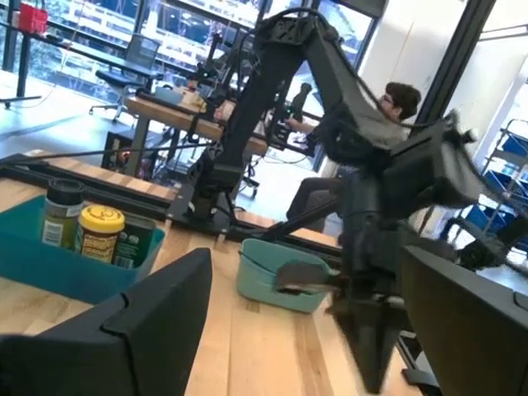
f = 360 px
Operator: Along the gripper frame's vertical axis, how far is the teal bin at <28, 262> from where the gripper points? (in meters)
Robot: down by 0.153 m
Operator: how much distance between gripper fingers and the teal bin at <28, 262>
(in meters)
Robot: 0.434 m
